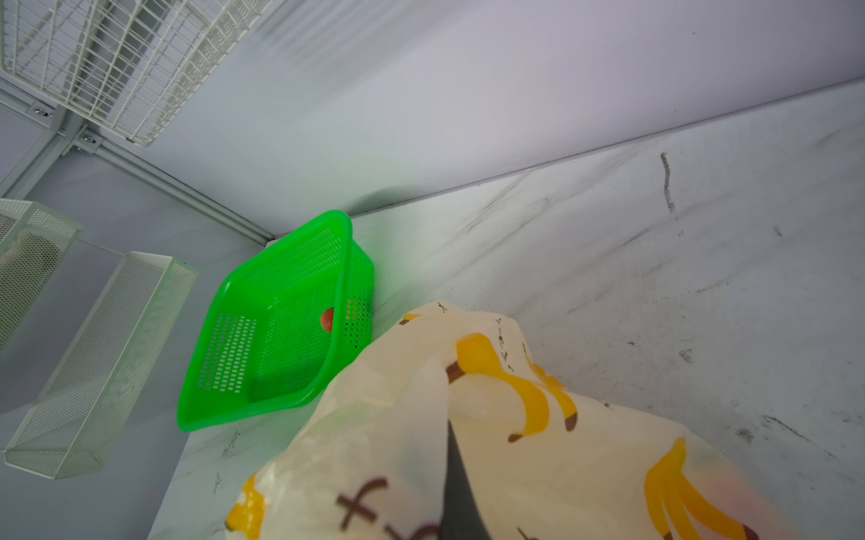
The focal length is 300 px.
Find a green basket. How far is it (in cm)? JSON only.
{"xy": [268, 358], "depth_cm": 56.8}
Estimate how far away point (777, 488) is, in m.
0.20
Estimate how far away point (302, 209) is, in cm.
67.1
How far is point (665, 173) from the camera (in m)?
0.31
